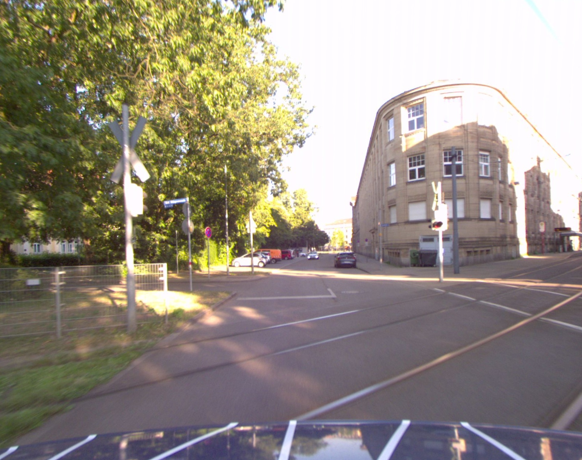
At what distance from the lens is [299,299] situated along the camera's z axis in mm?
11080

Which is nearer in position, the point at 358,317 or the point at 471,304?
the point at 358,317

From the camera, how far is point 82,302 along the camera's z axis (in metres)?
10.5

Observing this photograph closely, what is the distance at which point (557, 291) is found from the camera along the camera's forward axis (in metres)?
11.4

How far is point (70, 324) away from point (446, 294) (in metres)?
10.9

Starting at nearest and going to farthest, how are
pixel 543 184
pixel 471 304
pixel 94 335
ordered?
pixel 94 335, pixel 471 304, pixel 543 184

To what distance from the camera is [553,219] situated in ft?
165

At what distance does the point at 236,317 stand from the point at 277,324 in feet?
5.10

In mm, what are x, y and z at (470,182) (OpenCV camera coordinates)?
(15374, -4022, 28923)

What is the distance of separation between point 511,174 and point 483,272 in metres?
19.9

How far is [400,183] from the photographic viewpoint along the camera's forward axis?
31.8 meters

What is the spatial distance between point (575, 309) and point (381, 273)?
1422cm

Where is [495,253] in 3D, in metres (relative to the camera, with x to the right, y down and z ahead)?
(17.67, 2.11, 28.73)

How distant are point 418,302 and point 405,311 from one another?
1466 millimetres

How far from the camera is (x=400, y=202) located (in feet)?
104

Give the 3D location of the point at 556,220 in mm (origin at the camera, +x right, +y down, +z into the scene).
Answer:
(41679, -1286, 52379)

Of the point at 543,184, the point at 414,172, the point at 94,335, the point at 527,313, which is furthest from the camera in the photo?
the point at 543,184

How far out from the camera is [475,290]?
12191 mm

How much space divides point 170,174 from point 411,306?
31.6ft

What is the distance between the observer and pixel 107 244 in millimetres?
20643

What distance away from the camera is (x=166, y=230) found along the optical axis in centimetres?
2372

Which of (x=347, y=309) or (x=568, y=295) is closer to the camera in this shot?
(x=347, y=309)

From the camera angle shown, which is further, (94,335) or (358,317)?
(358,317)
